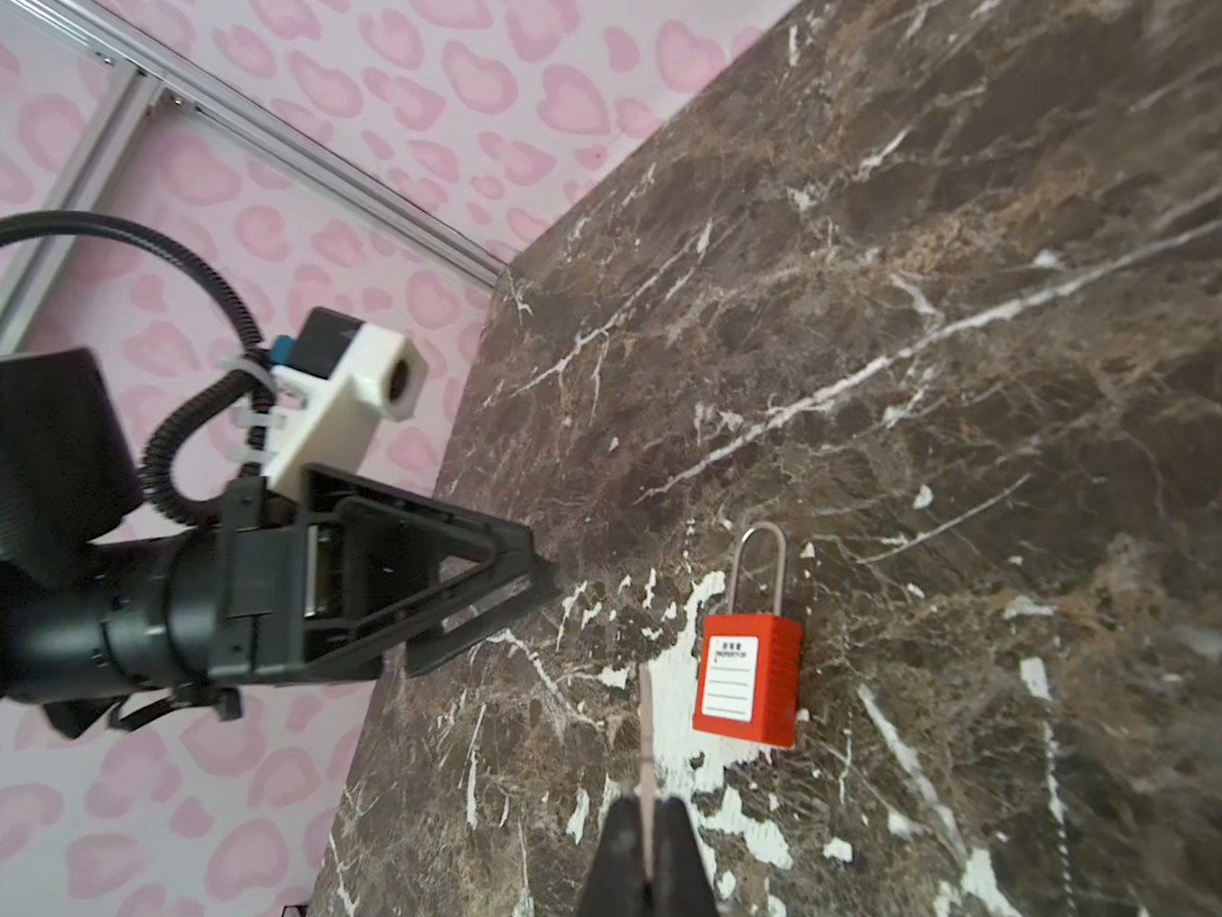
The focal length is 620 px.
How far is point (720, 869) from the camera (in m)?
0.246
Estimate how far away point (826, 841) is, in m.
0.215
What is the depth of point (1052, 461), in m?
0.198
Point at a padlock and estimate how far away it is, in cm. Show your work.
Location: (747, 693)
Endpoints: (703, 627), (802, 638)
Span in pixels = √((802 - 703)² + (638 - 627)²) = 100 px
True span ≈ 4.2 cm
Depth = focal length × true span / span in pixels = 620 × 4.2 / 100 = 26.0 cm
